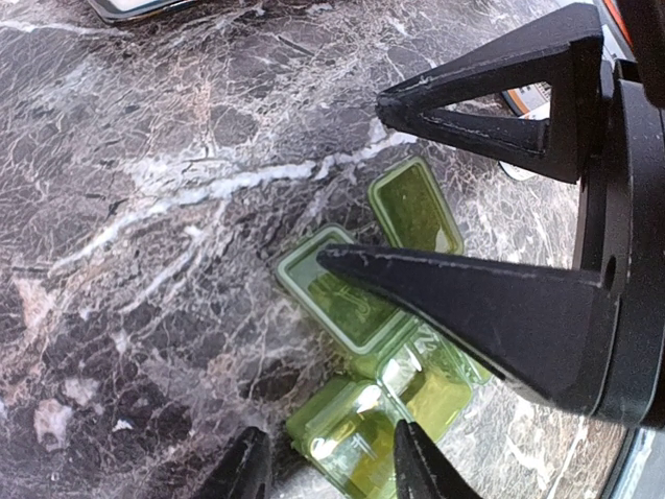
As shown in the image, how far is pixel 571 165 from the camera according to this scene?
10.6 centimetres

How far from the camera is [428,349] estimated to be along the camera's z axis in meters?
0.11

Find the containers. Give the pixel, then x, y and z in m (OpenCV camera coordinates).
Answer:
(335, 303), at (0.001, 0.016, 0.109)

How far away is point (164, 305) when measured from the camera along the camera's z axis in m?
0.10

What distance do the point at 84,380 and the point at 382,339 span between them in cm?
9.0

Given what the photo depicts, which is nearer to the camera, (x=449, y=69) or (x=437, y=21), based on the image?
(x=449, y=69)

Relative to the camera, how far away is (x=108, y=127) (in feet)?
0.31

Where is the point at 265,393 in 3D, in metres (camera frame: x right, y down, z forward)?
(-0.021, 0.045, 0.104)

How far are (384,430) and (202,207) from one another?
8.6 centimetres

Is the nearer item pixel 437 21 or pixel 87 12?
pixel 87 12

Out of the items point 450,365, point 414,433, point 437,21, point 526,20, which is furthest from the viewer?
point 526,20

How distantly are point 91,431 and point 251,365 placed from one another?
0.179 feet

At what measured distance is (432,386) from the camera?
110mm

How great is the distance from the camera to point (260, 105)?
0.393 feet

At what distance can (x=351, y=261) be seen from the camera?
92 millimetres

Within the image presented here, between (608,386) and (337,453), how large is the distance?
0.228 ft

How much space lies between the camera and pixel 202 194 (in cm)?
10.6

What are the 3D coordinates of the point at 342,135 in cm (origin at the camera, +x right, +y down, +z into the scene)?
(0.4, -4.4, 13.3)
